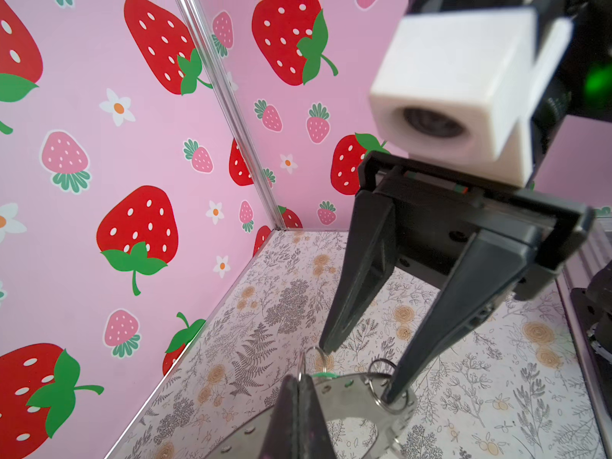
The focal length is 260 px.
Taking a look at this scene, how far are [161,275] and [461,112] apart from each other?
66.6cm

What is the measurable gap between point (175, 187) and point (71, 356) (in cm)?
37.8

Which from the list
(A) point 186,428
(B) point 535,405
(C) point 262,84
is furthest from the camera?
(C) point 262,84

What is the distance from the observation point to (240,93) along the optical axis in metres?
0.74

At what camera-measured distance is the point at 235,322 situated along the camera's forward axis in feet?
2.09

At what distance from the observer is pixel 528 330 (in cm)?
43.1

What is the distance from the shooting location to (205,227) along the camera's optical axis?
702 millimetres

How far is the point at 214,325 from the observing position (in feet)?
2.14

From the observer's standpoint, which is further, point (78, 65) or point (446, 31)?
point (78, 65)

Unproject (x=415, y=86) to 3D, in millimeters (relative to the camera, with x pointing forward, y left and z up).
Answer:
(70, -29, 35)

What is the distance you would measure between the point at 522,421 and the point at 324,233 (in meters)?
0.57

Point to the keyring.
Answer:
(378,399)

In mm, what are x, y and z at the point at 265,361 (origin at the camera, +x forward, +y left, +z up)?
(528, 86, -261)

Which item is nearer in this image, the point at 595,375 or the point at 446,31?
the point at 446,31

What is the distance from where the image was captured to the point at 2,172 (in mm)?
385

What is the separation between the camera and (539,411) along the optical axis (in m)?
0.35

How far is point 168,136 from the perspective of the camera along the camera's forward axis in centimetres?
61.6

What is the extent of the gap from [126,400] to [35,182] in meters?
0.43
